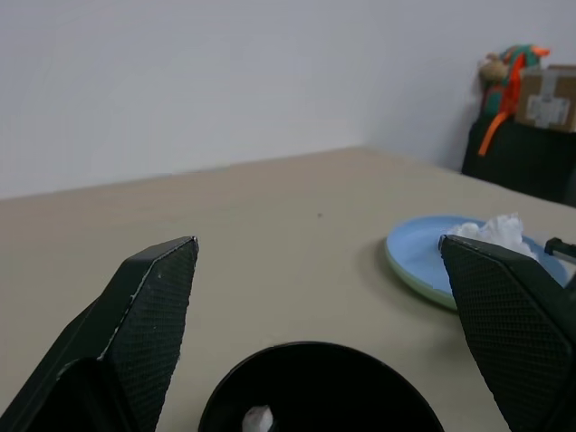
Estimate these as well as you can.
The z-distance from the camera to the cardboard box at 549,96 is 873 mm.
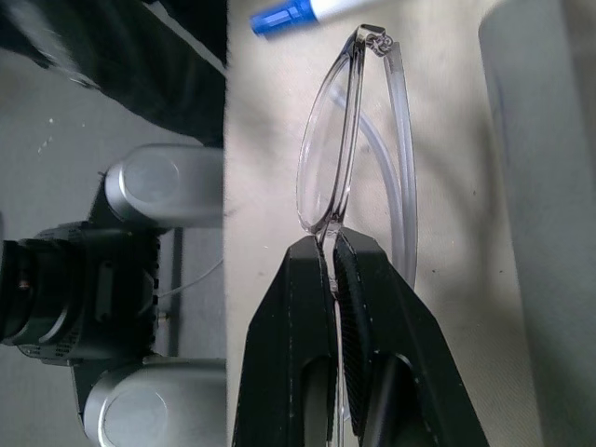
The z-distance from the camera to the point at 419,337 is 64 mm.
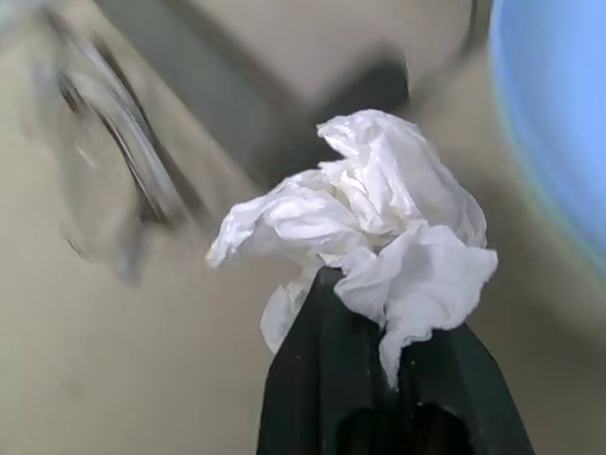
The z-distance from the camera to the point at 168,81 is 172 mm.
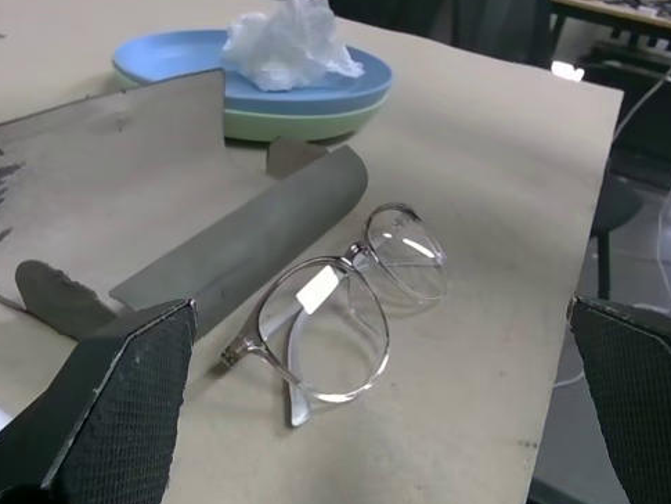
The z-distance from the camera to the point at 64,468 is 57 mm.
